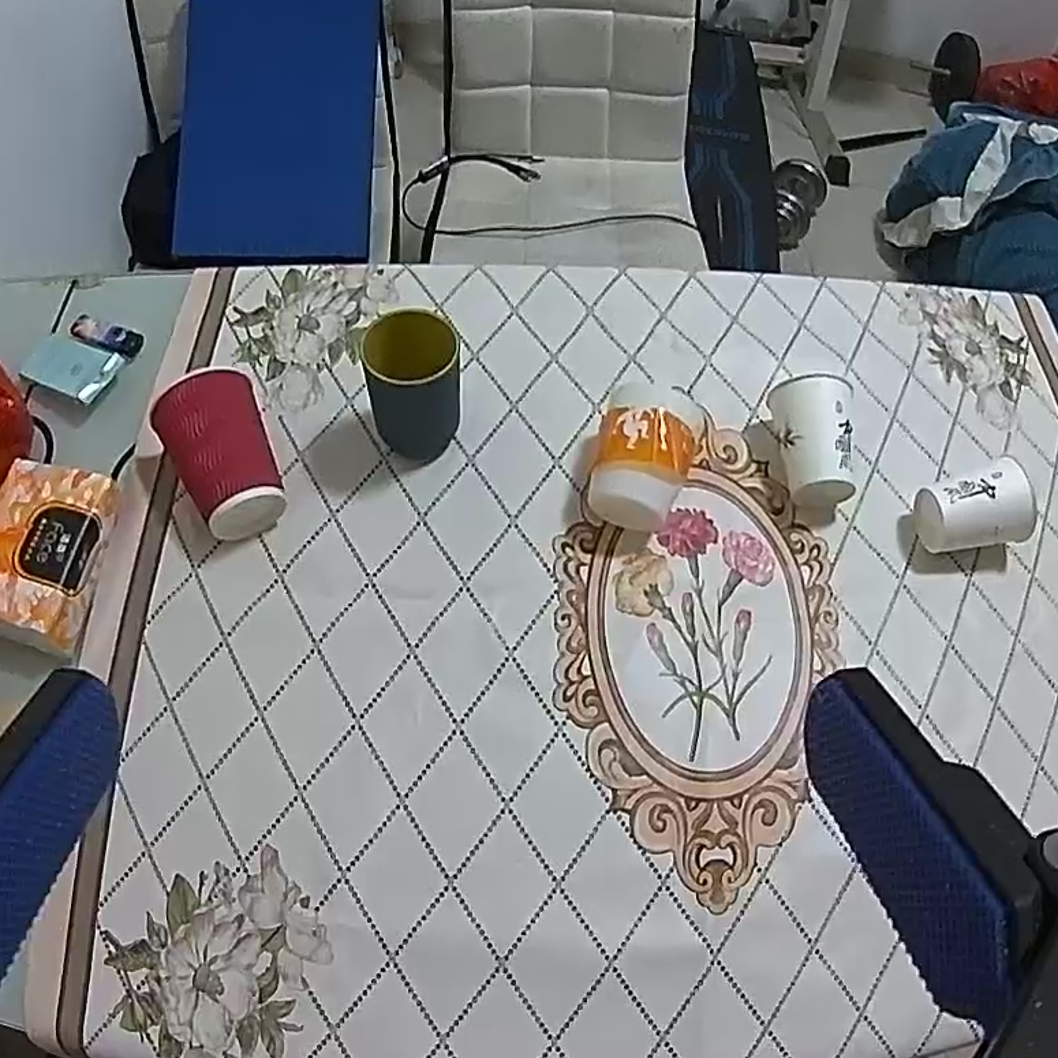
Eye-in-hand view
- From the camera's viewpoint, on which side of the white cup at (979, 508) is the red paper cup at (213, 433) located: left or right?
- Left.
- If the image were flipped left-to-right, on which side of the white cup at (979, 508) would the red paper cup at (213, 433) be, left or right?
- Right.
